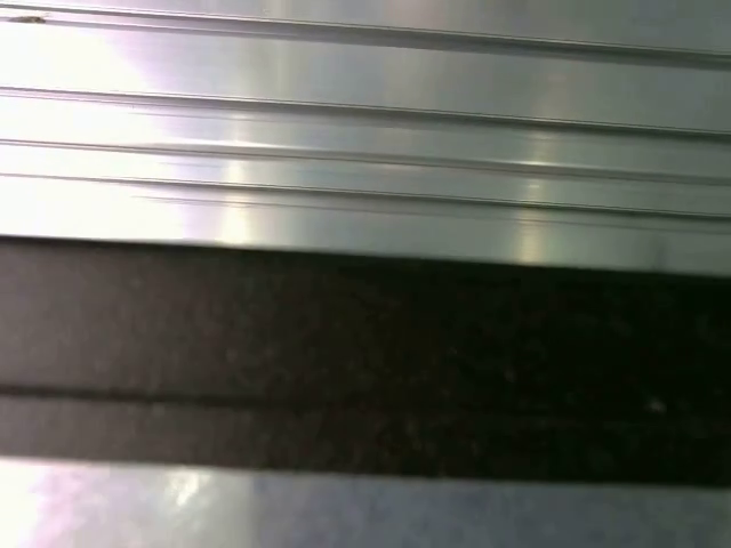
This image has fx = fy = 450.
distance camera to the point at <257, 123> ... 21 centimetres.
the point at <162, 104> depth from viewpoint ... 21 centimetres.
the point at <109, 139> depth estimate ... 21 centimetres.
measured depth of the point at <74, 146> ... 21 centimetres.
d(the point at <257, 123>, the point at <354, 185>) ... 5 centimetres.
Distance (the point at <230, 95>, the point at <205, 209>) ... 5 centimetres.
depth of the point at <230, 95> ... 21 centimetres.
